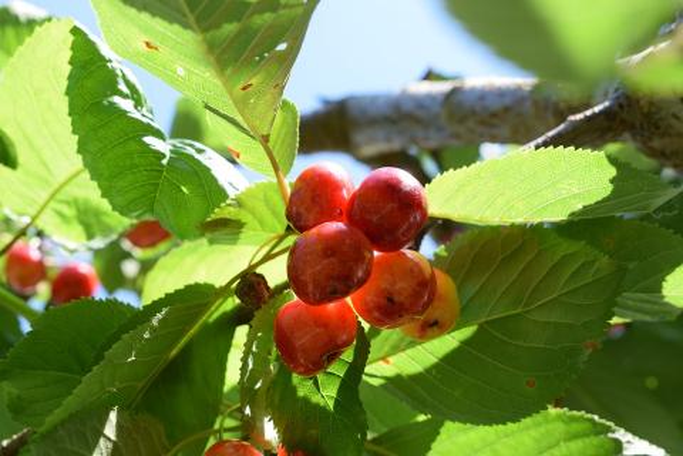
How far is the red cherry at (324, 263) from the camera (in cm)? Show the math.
Opposite edges: (287, 262), (373, 262)
Physical size ≈ 2.1 cm
Size in pixels = 373 - 287 = 86 px
Focal length ≈ 1610 px
Depth = focal length × physical size / size in pixels = 1610 × 2.1 / 86 = 39.3 cm
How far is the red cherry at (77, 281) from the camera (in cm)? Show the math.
Opposite edges: (51, 283), (99, 283)
Physical size ≈ 2.5 cm
Size in pixels = 99 - 51 = 48 px
Depth = focal length × physical size / size in pixels = 1610 × 2.5 / 48 = 83.9 cm
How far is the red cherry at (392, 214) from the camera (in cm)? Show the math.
Opposite edges: (417, 179), (363, 234)
Physical size ≈ 2.0 cm
Size in pixels = √((417 - 363)² + (234 - 179)²) = 77 px
Depth = focal length × physical size / size in pixels = 1610 × 2.0 / 77 = 41.8 cm
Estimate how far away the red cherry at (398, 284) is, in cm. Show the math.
Opposite edges: (350, 296), (433, 296)
Physical size ≈ 2.1 cm
Size in pixels = 433 - 350 = 83 px
Depth = focal length × physical size / size in pixels = 1610 × 2.1 / 83 = 40.7 cm
